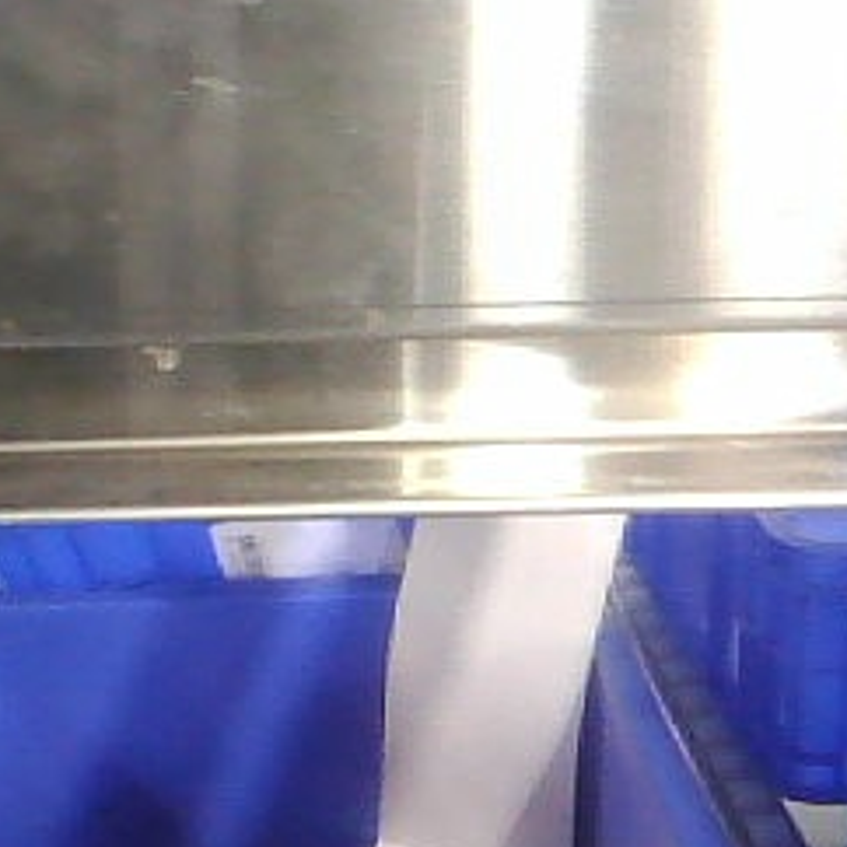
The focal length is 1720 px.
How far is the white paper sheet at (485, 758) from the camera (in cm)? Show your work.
Actual size ≈ 9.9 cm
Edge pixels: (390, 741), (580, 774)
Size in the image = √((580 - 390)² + (774 - 741)²) = 193 px
Depth = focal length · actual size / size in the image = 1720 · 9.9 / 193 = 88.2 cm
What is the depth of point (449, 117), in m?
0.265
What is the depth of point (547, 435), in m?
0.310
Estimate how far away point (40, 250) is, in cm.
27.0
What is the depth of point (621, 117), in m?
0.265
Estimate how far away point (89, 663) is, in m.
0.884
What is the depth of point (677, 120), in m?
0.266
